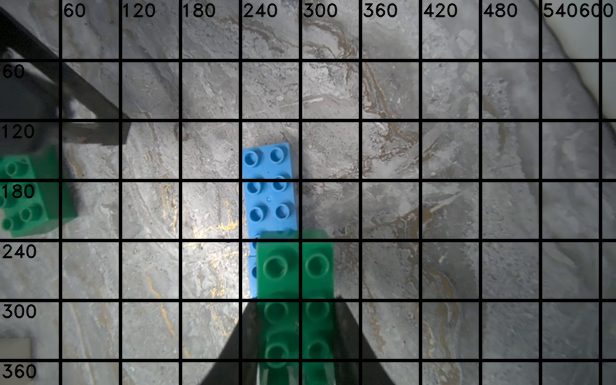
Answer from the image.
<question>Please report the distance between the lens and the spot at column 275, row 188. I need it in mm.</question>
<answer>132 millimetres.</answer>
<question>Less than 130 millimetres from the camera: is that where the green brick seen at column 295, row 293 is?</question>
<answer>Yep.</answer>
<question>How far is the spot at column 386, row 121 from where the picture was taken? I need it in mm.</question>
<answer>149 millimetres.</answer>
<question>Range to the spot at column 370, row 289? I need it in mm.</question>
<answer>147 millimetres.</answer>
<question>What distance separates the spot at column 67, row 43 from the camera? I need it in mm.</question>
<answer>166 millimetres.</answer>
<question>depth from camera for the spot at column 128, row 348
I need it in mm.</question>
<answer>157 millimetres.</answer>
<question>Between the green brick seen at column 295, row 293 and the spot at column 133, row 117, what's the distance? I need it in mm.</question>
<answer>169 millimetres.</answer>
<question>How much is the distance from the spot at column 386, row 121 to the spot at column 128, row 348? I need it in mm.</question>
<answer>239 millimetres.</answer>
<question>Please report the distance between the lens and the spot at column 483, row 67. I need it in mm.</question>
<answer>146 millimetres.</answer>
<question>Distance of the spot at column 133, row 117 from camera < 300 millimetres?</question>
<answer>Yep.</answer>
